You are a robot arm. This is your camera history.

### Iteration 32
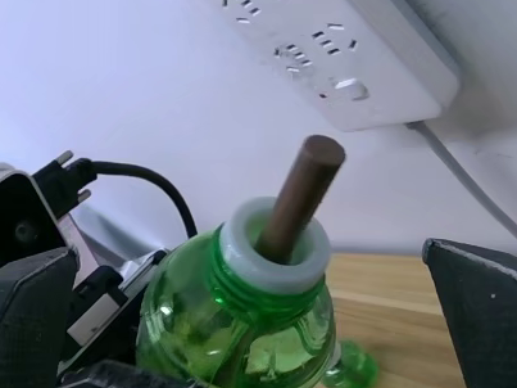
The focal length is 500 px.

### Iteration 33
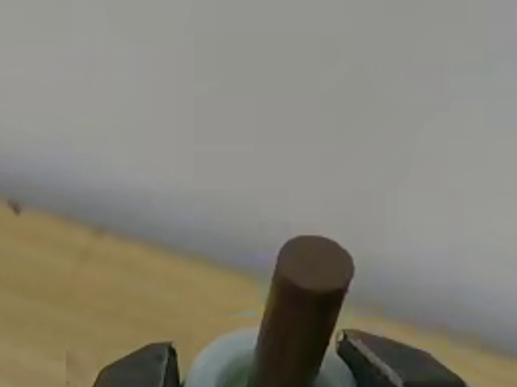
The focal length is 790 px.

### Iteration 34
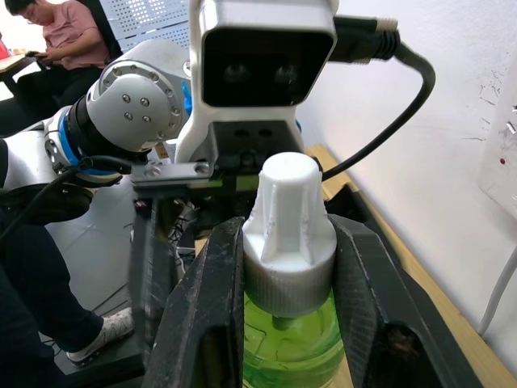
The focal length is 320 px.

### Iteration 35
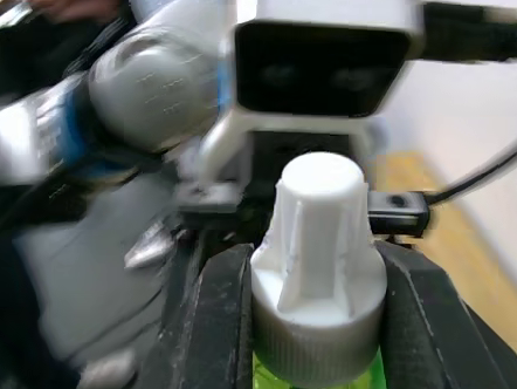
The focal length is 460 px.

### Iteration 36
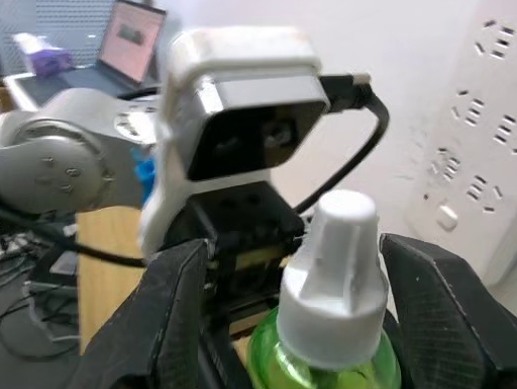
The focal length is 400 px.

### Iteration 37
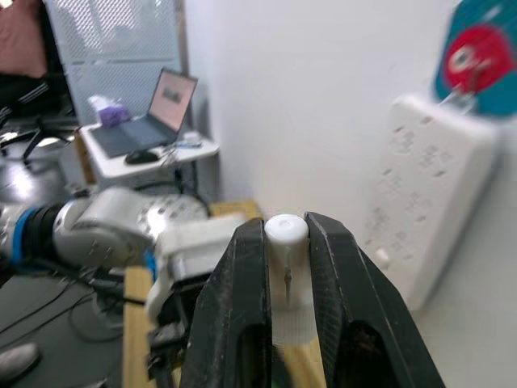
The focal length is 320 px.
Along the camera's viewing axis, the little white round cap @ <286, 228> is 95 millimetres out.
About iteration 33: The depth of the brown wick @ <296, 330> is 76 millimetres.
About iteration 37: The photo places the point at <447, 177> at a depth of 212 millimetres.
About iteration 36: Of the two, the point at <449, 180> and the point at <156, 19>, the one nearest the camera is the point at <449, 180>.
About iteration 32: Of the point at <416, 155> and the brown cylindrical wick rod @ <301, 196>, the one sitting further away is the point at <416, 155>.
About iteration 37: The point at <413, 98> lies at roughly 236 millimetres from the camera.
